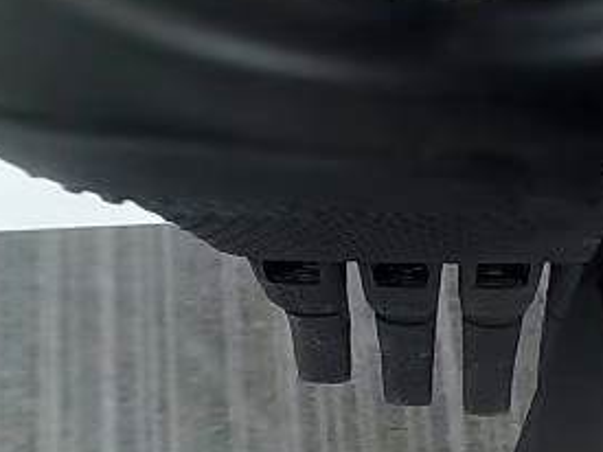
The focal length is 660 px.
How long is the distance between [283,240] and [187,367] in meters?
0.555

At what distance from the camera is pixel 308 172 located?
6.7 centimetres

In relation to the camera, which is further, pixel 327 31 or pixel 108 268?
pixel 108 268

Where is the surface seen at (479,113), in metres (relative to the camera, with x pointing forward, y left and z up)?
(0.056, -0.014, 0.009)

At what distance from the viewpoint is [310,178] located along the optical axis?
0.224 ft

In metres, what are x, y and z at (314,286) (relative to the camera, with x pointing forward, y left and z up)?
(0.125, -0.002, -0.011)

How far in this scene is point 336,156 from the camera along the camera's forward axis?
64 mm

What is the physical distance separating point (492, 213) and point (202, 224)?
3.7 cm

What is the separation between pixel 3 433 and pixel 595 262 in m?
0.649

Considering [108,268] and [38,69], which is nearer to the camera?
[38,69]

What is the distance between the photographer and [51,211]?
689 millimetres

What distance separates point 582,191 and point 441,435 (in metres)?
0.546

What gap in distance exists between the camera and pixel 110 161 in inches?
2.78

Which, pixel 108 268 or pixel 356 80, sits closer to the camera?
pixel 356 80

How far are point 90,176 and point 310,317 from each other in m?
0.074

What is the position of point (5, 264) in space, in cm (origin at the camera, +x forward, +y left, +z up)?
(68.8, 25.6, -4.2)

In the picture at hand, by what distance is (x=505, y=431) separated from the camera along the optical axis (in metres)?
0.559

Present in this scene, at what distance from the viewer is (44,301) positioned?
0.668 m

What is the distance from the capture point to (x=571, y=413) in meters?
0.061

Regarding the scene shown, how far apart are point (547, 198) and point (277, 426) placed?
55.7 centimetres

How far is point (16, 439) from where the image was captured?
24.36 inches
